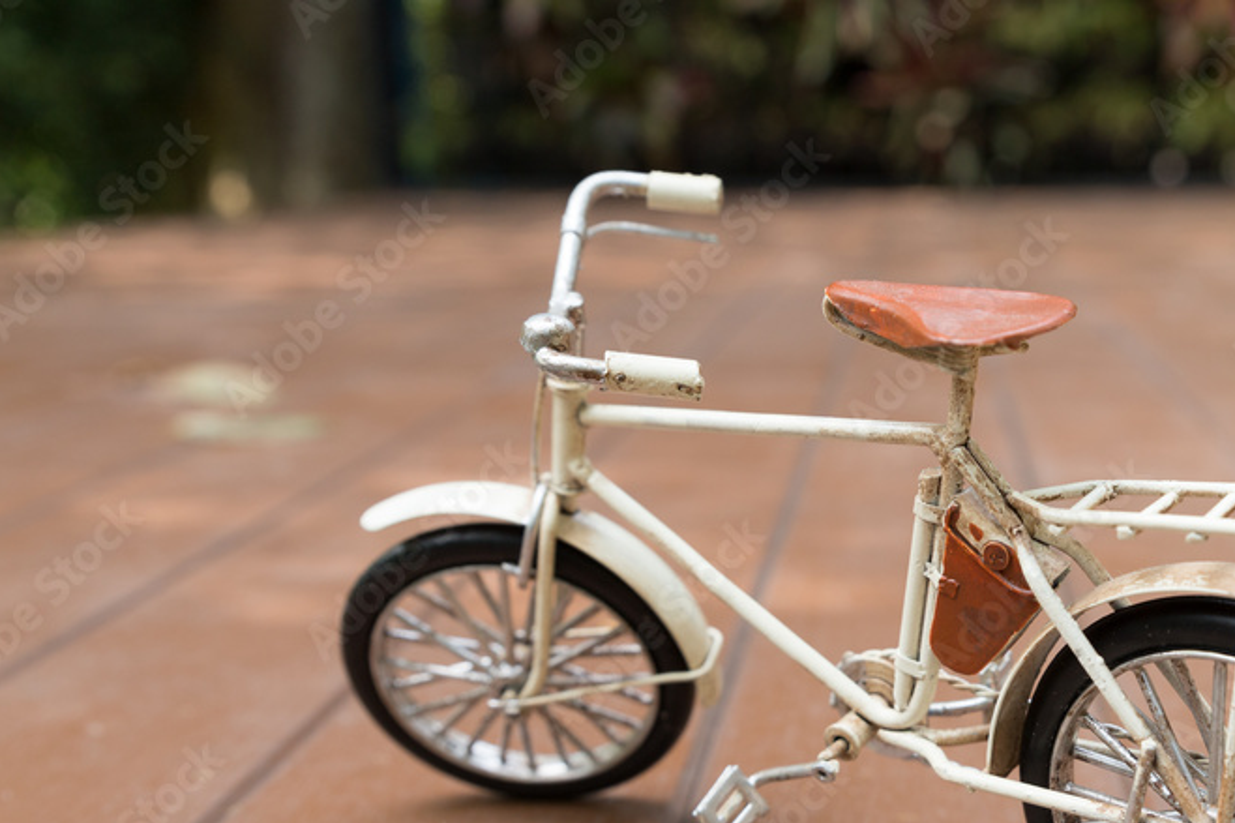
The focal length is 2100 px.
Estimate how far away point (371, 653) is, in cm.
36.0
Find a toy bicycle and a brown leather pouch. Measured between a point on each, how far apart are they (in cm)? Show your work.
Toy bicycle: pixel (1093, 726), depth ≈ 31.0 cm
Brown leather pouch: pixel (977, 597), depth ≈ 30.9 cm
Offset in the image plane ≈ 2.6 cm
Depth offset = 31.0 − 30.9 = 0.1 cm
Distance = √(offset in the image plane² + depth offset²) = √(2.6² + 0.1²) = 2.6 cm
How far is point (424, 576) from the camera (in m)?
0.352
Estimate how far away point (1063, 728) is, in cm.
30.7
